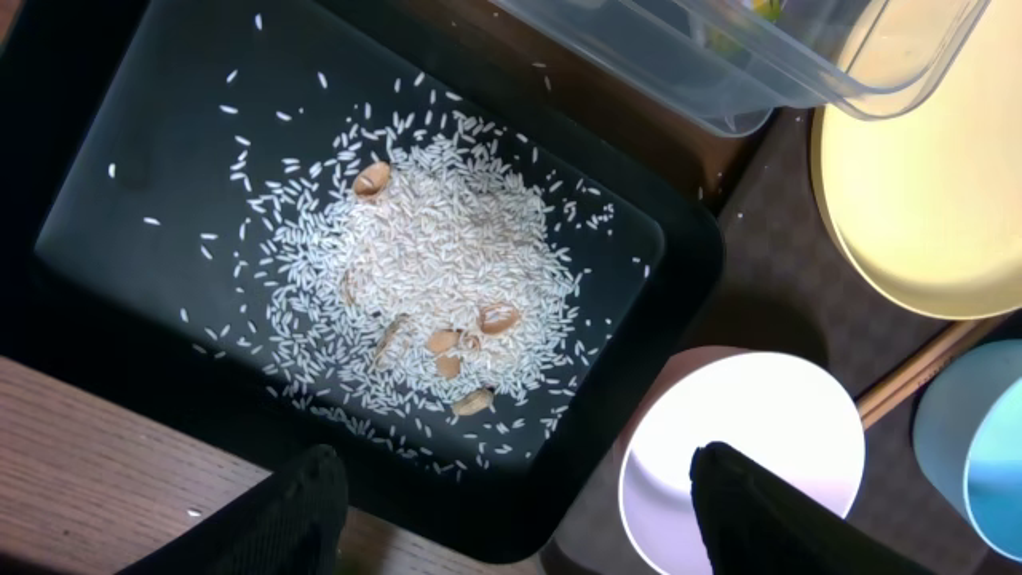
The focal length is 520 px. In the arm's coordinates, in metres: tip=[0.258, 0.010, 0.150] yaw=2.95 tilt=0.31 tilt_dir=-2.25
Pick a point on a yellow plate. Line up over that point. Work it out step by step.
Yellow plate: pixel (917, 173)
Going straight down, the gripper lands at: (464, 301)
Gap right in the image ≈ 0.233 m
Gap up in the image ≈ 0.063 m
Image right, in the arm's axes = (cos(yaw), sin(yaw)) = (cos(2.95), sin(2.95)) = (-0.982, 0.190)
Image up, in the arm's axes = (-sin(yaw), cos(yaw)) = (-0.190, -0.982)
Move = gap right × image right + gap up × image up = 0.233 × (-0.982, 0.190) + 0.063 × (-0.190, -0.982) = (-0.241, -0.018) m
Target = tip + move = (0.258, 0.010) + (-0.241, -0.018) = (0.017, -0.008) m
Length of the move = √((-0.241)² + (-0.018)²) = 0.242 m
Lined up to begin with (within 0.02 m)? 0.242 ≥ 0.02, so no
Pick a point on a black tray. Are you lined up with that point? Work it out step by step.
Black tray: pixel (90, 304)
Going straight down, the gripper lands at: (464, 301)
Gap right in the image ≈ -0.166 m
Gap up in the image ≈ 0.001 m
Image right, in the arm's axes = (cos(yaw), sin(yaw)) = (cos(2.95), sin(2.95)) = (-0.982, 0.190)
Image up, in the arm's axes = (-sin(yaw), cos(yaw)) = (-0.190, -0.982)
Move = gap right × image right + gap up × image up = -0.166 × (-0.982, 0.190) + 0.001 × (-0.190, -0.982) = (0.163, -0.033) m
Target = tip + move = (0.258, 0.010) + (0.163, -0.033) = (0.421, -0.023) m
Length of the move = √(0.163² + (-0.033)²) = 0.166 m
Lined up (within 0.02 m)? 0.166 ≥ 0.02, so no
